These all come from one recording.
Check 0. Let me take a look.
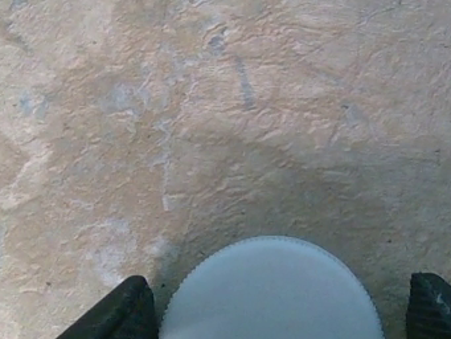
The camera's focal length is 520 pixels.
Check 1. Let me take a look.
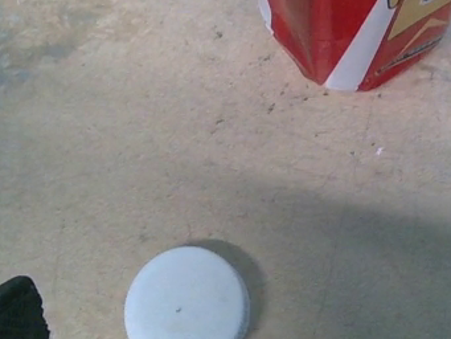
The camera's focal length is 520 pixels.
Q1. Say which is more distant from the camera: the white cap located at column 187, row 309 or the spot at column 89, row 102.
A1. the spot at column 89, row 102

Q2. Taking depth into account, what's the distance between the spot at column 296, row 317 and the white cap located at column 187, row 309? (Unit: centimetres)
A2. roughly 3.6 centimetres

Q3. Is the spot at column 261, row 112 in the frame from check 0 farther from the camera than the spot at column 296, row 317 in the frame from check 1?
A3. no

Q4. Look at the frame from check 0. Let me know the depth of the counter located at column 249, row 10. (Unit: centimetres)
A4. roughly 10.9 centimetres

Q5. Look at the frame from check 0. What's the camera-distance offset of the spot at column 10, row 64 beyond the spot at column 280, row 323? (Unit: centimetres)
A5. roughly 2.5 centimetres

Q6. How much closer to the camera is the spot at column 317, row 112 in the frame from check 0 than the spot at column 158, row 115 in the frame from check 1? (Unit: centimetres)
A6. 10.6 centimetres

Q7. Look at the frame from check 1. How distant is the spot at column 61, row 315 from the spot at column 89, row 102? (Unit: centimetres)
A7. roughly 8.3 centimetres

